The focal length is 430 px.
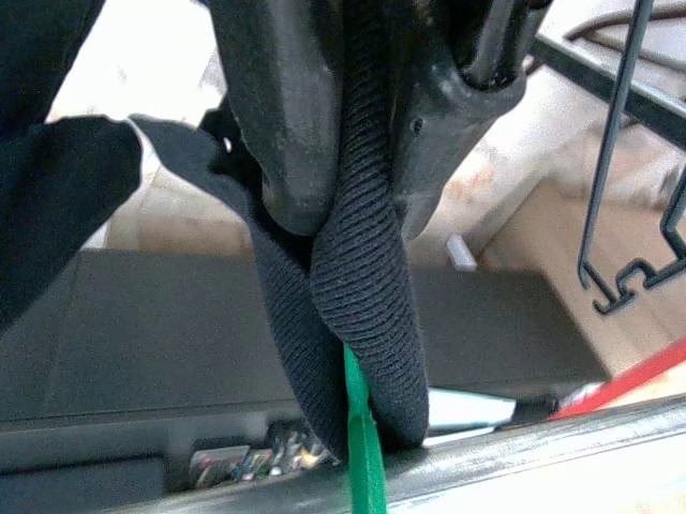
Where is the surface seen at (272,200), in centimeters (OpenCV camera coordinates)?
(-1.2, -1.1, 7.3)

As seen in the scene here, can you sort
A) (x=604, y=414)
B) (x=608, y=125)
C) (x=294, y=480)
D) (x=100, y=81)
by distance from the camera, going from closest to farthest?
(x=294, y=480) → (x=604, y=414) → (x=608, y=125) → (x=100, y=81)

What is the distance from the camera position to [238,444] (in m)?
0.742

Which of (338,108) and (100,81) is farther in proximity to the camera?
(100,81)

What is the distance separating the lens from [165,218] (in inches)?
39.44

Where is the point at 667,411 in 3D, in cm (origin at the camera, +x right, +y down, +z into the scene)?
(8.3, 3.9, 10.9)

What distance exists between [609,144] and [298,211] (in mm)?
273

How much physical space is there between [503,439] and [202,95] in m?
0.861

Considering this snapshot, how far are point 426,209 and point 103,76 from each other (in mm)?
873

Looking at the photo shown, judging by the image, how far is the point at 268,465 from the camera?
76.4cm

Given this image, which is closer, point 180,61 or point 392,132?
point 392,132

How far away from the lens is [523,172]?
1.123m

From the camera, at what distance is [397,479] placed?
8.6 cm

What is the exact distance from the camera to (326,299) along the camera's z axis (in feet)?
0.241

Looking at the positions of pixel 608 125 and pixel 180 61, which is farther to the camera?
pixel 180 61

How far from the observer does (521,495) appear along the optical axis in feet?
0.294

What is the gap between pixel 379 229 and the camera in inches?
2.68

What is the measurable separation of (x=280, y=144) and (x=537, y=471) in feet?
0.281

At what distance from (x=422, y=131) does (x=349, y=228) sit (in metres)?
0.018

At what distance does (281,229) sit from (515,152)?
1.107 meters

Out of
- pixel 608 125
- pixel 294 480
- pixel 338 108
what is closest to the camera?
pixel 338 108

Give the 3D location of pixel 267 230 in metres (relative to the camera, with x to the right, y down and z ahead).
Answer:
(-0.015, -0.006, 0.084)

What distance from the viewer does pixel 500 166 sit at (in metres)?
1.089
